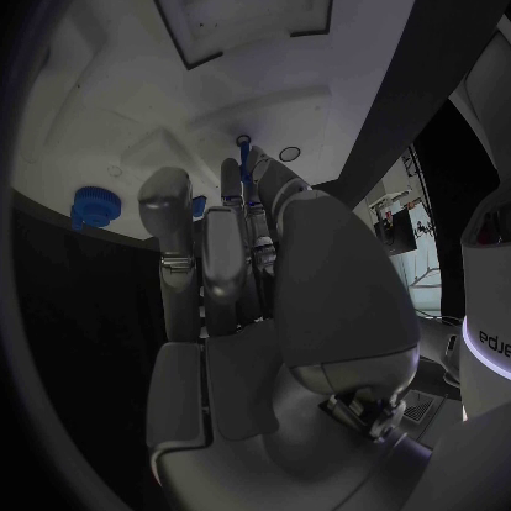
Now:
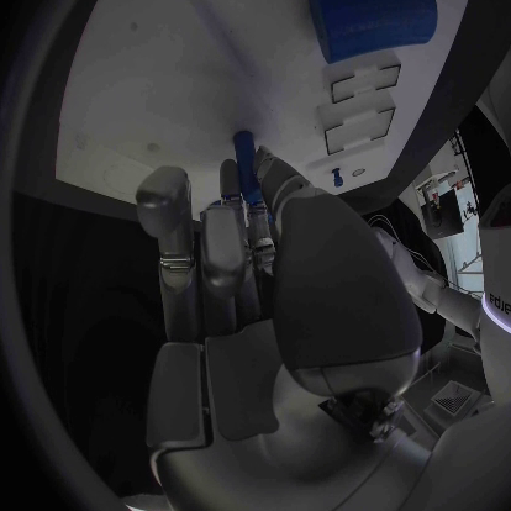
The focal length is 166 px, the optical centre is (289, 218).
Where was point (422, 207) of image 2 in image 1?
[375, 226]
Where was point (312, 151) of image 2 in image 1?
[183, 88]
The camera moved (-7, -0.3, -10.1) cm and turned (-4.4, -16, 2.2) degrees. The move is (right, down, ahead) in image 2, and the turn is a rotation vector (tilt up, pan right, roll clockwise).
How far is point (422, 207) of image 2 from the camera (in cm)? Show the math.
Match in image 1: (375, 226)
Lens distortion: too large to triangulate
Estimated depth ~ 153.0 cm
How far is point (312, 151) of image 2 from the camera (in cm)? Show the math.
Match in image 1: (183, 88)
Lens distortion: too large to triangulate
Estimated depth ~ 18.6 cm
